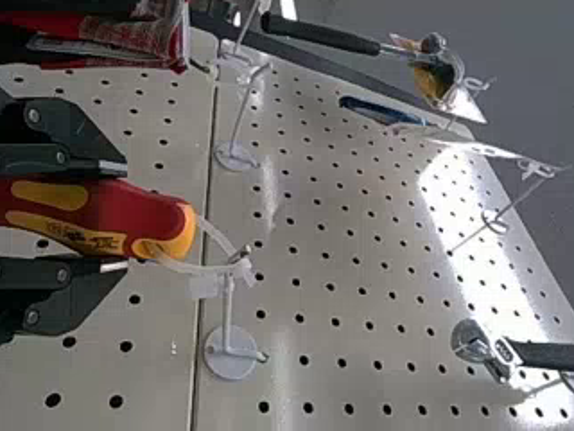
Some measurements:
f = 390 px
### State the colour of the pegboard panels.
The pegboard panels are a pale off-white or light grey.

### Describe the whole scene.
Black gripper jaws reach in from the left around a red and yellow handle, next to a hook on a pegboard with rows of small holes. Other tools hang around the board, including an adjustable wrench at the lower right and a tool with a black handle near the top. Bright light falls across the right side of the board.

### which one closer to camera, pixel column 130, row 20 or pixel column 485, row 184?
pixel column 130, row 20

